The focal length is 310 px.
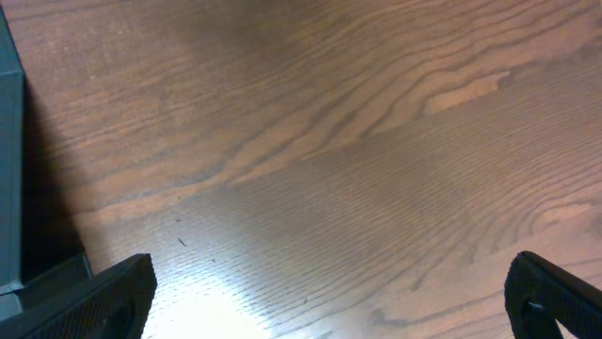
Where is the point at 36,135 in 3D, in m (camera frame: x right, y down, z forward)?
(-0.231, -0.029, 0.267)

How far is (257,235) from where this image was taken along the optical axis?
1.003 ft

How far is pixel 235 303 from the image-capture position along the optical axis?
0.30 m

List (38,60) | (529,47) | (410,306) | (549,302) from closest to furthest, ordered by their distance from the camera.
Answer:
(549,302), (38,60), (410,306), (529,47)

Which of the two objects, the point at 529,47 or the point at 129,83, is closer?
the point at 129,83

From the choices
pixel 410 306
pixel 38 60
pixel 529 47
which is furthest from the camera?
pixel 529 47

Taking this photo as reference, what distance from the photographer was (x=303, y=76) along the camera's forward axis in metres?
0.31

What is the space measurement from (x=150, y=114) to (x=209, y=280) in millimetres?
168

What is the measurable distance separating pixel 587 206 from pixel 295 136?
388 millimetres

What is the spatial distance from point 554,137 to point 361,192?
0.26 m

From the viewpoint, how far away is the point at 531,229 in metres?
0.37

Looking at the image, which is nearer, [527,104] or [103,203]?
[103,203]

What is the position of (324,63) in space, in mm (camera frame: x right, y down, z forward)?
(28, -108, 315)

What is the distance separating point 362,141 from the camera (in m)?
0.33

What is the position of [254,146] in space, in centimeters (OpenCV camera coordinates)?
(-4.3, -2.1, 30.3)

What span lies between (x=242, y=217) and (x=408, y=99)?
218 mm

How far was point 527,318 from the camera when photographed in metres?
0.08

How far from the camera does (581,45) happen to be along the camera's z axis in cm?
37.8

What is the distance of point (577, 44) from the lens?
1.234 ft

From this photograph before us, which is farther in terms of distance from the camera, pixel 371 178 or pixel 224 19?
pixel 371 178

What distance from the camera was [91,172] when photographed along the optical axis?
10.87 inches

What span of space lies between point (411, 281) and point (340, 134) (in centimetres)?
18.3

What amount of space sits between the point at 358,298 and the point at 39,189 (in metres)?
0.33
